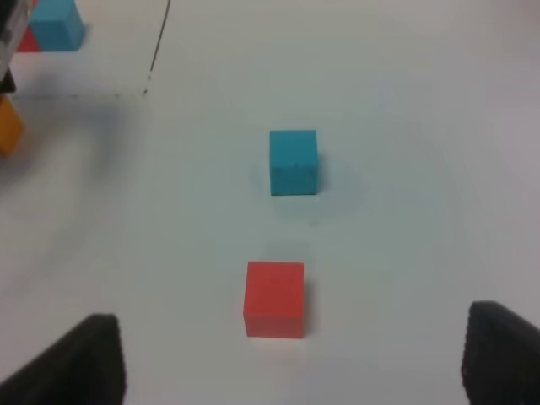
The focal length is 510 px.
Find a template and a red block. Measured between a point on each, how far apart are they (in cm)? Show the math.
Template: pixel (53, 24), depth ≈ 51.5 cm
Red block: pixel (274, 297), depth ≈ 32.5 cm
Difference across the image ≈ 32.6 cm
Depth difference = 51.5 − 32.5 = 19.0 cm
Distance = √(difference across the image² + depth difference²) = √(32.6² + 19.0²) = 37.7 cm
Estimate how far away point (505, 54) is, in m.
0.525
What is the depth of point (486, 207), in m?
0.405
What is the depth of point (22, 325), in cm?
35.3
